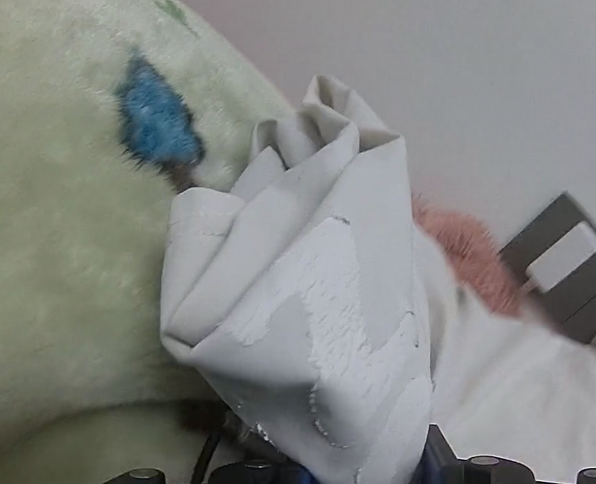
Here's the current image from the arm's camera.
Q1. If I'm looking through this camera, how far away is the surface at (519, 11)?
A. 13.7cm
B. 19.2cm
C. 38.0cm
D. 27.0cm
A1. C

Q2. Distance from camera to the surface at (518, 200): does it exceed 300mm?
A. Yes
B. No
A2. A

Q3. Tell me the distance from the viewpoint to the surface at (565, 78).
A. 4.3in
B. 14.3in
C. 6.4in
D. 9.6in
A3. B

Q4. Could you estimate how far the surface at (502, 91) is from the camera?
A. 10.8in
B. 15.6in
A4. B

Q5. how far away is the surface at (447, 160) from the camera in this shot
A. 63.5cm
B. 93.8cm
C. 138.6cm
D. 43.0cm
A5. D

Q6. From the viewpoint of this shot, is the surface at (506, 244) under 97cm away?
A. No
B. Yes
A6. B

